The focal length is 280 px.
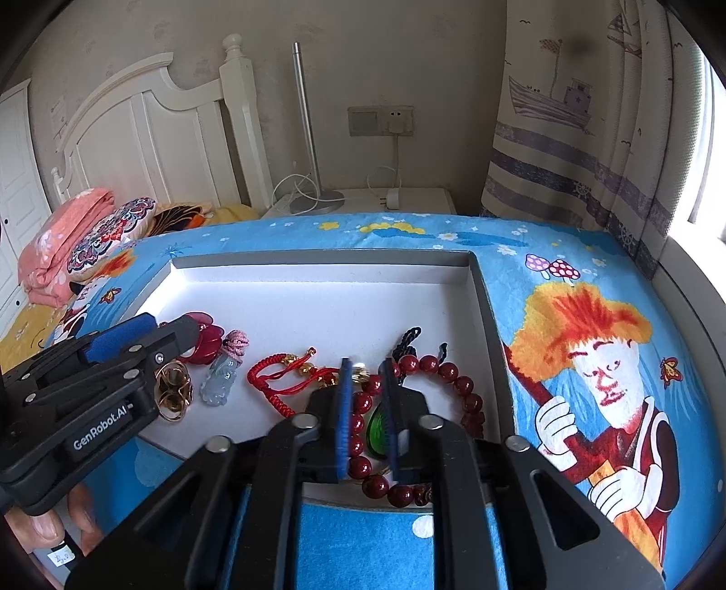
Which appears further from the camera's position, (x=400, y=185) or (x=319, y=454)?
(x=400, y=185)

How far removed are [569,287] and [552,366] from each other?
10.0cm

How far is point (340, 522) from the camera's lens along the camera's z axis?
0.104 meters

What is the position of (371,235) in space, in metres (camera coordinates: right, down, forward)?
(0.007, -0.067, 0.281)

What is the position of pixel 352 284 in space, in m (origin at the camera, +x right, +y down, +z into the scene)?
(-0.010, -0.013, 0.229)

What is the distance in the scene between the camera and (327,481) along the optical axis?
6.5 cm

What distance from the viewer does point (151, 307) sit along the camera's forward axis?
0.216 m

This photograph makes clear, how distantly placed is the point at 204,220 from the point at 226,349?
749 millimetres

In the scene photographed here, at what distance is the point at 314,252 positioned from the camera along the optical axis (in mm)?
222

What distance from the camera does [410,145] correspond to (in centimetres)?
69.5

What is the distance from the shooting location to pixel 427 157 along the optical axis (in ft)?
2.336

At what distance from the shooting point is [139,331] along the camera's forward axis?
0.141 metres

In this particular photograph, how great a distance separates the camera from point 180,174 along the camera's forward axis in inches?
30.09

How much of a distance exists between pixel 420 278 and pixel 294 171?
2.400ft

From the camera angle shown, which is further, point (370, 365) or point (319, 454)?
point (370, 365)

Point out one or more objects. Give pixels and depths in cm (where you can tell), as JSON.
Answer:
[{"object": "dark red bead bracelet", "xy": [464, 385]}, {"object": "green pendant", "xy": [375, 430], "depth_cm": 12.6}, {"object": "red cord bracelet", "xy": [282, 376]}, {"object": "white-lined grey tray", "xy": [476, 290], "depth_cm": 18.6}]

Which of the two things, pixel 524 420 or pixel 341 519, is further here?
pixel 524 420

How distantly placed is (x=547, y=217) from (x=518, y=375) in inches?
16.24
